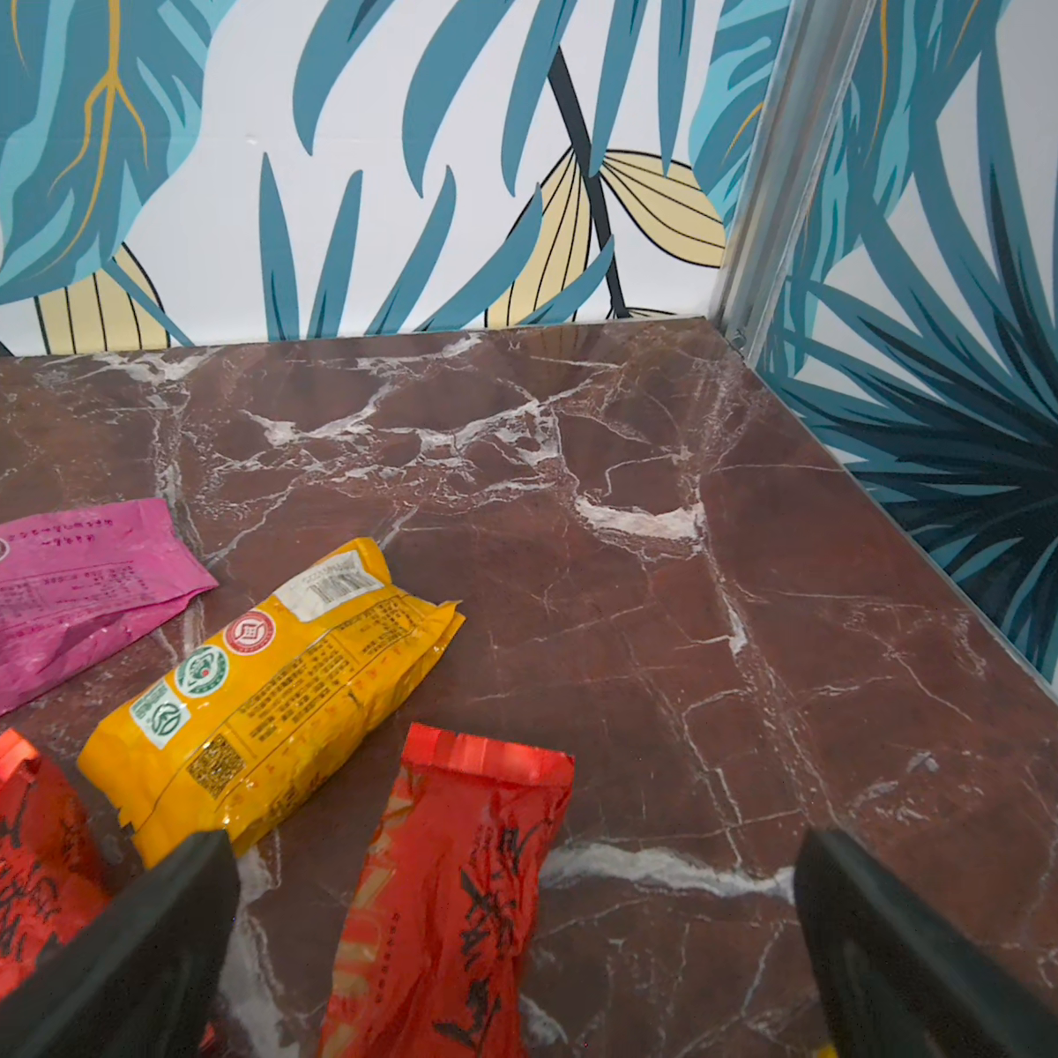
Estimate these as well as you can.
[request] Tell me which of the yellow bag at (213, 755) and the red tea bag at (436, 935) sits nearer to the lens.
[reply] red tea bag
[request] Width across the yellow bag at (213, 755), please. Give it in centimetres. Number only.
[reply] 5.4
[request] How far is it from the yellow bag at (213, 755) over to the red tea bag at (436, 935)? Give it in centimetres. Number only.
[reply] 7.9
